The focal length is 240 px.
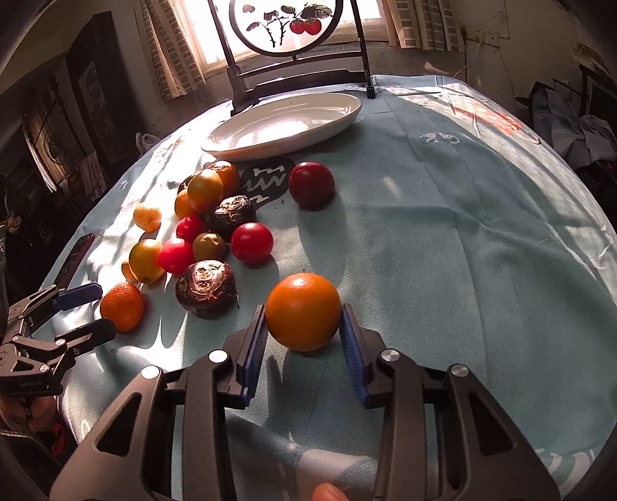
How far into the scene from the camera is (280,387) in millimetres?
108

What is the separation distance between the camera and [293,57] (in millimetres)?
441

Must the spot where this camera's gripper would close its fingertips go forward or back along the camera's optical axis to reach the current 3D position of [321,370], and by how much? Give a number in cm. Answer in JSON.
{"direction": "back", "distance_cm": 1.9}

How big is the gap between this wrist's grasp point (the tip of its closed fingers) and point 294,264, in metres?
0.046

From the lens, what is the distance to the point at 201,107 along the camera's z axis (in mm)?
1154

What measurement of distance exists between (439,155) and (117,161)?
2015mm

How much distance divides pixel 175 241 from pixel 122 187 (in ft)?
1.296

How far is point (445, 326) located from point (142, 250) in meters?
0.231

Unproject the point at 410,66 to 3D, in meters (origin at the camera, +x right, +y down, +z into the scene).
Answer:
(0.502, -0.881, 0.787)

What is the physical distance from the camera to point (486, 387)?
7.7 cm

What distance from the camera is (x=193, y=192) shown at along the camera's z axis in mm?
200

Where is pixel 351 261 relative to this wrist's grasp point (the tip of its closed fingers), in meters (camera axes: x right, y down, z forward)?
(0.029, -0.030, 0.024)

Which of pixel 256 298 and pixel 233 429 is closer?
pixel 233 429

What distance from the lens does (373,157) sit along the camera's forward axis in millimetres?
239

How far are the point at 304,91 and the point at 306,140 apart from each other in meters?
0.458

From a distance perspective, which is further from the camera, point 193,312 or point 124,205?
point 124,205

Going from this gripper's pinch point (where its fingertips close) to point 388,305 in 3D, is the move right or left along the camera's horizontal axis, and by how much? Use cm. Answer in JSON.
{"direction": "right", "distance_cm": 4.5}

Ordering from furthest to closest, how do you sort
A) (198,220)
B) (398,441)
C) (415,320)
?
(198,220) → (415,320) → (398,441)

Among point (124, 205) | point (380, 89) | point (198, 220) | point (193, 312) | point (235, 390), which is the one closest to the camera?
point (235, 390)

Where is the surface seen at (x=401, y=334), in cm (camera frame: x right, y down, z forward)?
(5.0, 4.4, 11.2)

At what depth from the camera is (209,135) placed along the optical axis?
13.69 inches

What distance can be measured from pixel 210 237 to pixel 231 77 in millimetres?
554

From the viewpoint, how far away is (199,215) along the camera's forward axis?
210mm

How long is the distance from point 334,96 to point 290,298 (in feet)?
1.298

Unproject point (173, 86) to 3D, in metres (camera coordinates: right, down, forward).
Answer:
(-0.690, -0.864, 0.872)

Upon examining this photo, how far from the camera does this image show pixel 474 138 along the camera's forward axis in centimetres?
21.4

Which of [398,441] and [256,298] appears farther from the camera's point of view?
[256,298]
